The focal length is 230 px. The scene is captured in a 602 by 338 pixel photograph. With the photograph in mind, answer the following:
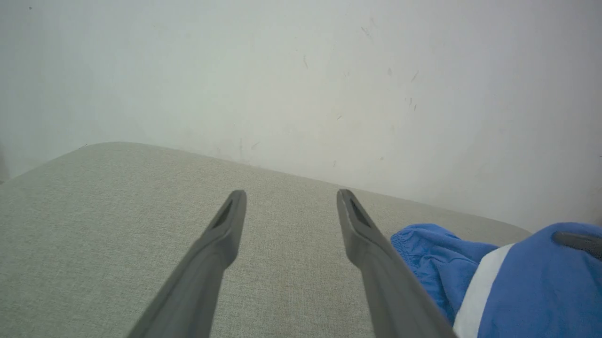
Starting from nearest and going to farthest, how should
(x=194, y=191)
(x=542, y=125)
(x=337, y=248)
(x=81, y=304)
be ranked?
(x=81, y=304)
(x=337, y=248)
(x=194, y=191)
(x=542, y=125)

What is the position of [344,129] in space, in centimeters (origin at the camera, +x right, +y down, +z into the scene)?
(11.7, -8.7, 61.4)

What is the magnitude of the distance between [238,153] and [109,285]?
1.533ft

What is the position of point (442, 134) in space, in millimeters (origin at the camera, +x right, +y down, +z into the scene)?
(382, -75, 618)

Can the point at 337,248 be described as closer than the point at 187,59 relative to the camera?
Yes

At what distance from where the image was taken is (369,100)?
58.1 centimetres

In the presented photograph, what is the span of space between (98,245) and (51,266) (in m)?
0.039

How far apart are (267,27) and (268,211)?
0.410 meters

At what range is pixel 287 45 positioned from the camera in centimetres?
52.7

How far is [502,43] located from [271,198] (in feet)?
2.072

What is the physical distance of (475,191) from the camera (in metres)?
0.697

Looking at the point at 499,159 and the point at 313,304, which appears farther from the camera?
the point at 499,159

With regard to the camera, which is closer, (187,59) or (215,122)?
(187,59)

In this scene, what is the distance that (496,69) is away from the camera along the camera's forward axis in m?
0.544

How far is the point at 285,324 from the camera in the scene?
206mm

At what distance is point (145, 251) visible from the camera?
24.0 centimetres

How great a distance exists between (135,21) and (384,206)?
670 millimetres

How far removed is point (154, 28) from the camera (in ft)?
1.684

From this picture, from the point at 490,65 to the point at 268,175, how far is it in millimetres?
585

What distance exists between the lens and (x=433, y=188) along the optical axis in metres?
0.694

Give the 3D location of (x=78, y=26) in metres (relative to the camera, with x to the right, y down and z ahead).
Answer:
(-0.513, -0.317, 0.508)

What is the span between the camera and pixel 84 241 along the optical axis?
236 millimetres

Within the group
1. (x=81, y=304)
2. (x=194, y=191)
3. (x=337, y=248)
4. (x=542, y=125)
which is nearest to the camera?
(x=81, y=304)
